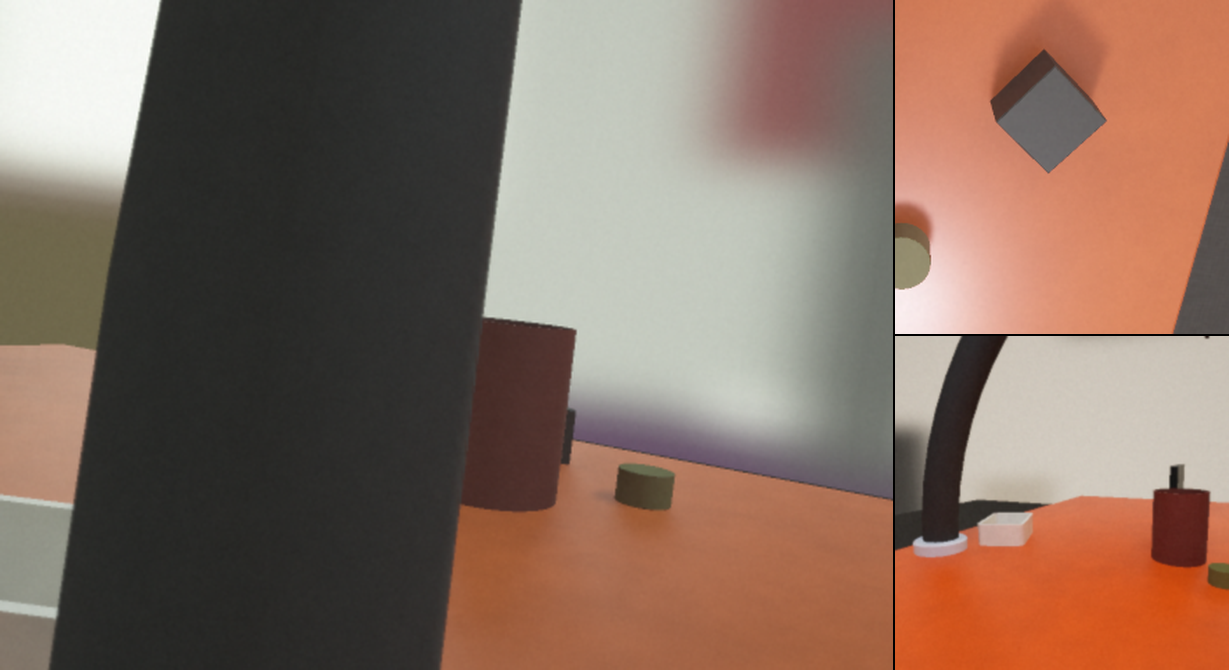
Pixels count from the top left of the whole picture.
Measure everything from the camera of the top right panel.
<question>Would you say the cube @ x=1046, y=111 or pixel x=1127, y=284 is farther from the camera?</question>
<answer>pixel x=1127, y=284</answer>
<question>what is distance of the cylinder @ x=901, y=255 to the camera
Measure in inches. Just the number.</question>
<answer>18.3</answer>
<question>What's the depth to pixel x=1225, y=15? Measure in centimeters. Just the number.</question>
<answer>46.9</answer>
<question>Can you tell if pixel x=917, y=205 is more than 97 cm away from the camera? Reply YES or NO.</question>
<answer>NO.</answer>
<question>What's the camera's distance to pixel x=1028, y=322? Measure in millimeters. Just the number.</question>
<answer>520</answer>
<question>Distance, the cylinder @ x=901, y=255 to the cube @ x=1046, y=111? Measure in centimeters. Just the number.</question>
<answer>12.6</answer>
